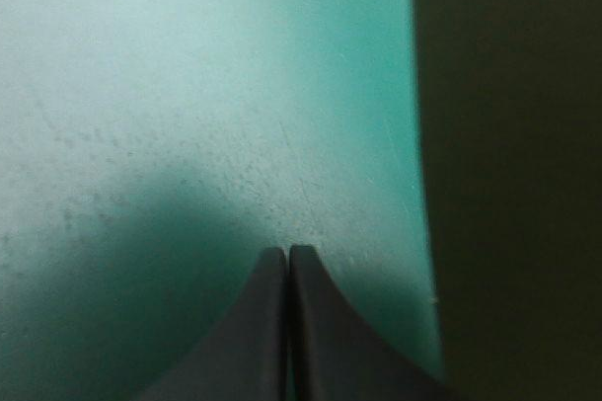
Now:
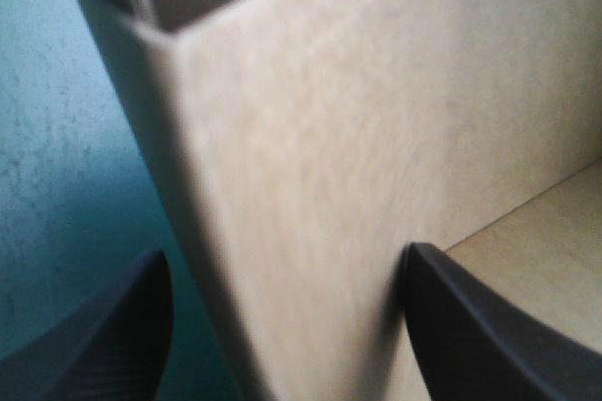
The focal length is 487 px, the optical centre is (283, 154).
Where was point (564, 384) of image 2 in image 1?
on the gripper
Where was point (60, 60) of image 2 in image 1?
out of view
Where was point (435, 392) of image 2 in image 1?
on the gripper
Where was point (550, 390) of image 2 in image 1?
on the gripper
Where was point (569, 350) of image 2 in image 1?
on the gripper
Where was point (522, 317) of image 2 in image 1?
on the gripper
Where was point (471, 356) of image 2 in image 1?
on the gripper
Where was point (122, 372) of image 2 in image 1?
on the gripper
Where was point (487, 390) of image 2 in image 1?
on the gripper
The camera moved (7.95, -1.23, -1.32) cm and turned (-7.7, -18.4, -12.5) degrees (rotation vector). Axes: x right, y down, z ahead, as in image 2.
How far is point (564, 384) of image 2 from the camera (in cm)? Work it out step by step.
Same point in image 1: it moves with the camera, so can't triangulate
Depth by eye ≈ 6.3 cm
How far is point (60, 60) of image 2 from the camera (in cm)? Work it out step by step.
Same point in image 1: out of view, so can't triangulate
Depth by eye ≈ 29.5 cm
